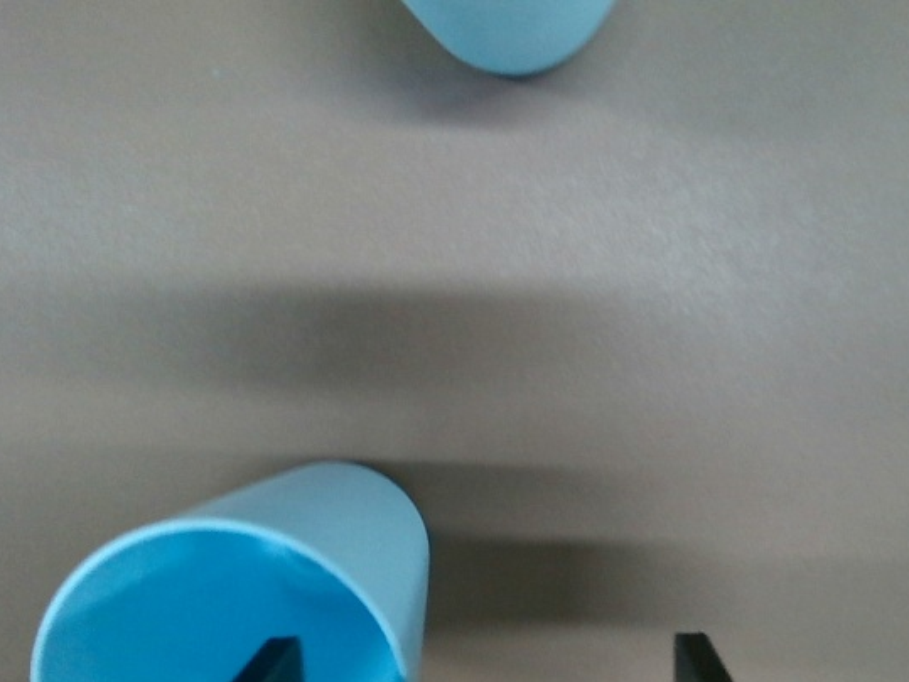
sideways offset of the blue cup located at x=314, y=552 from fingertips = 3.4 cm left
